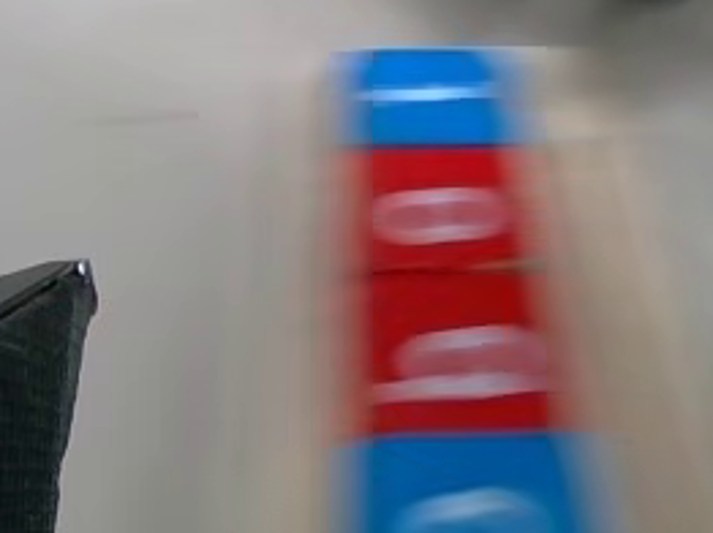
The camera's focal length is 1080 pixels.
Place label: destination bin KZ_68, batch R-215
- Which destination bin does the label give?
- KZ_68
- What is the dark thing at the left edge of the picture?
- It looks like a black, textured finger of the gripper.
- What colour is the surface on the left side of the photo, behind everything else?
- Light grey
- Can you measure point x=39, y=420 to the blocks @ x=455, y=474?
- Straight-line distance, point x=39, y=420 to the blocks @ x=455, y=474: 75 mm.
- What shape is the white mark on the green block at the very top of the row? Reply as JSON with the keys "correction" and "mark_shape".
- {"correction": "The block at the top of the row is blue, not green.", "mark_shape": "a thin horizontal line"}
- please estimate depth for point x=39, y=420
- Looking through the camera, point x=39, y=420 is about 89 mm away.
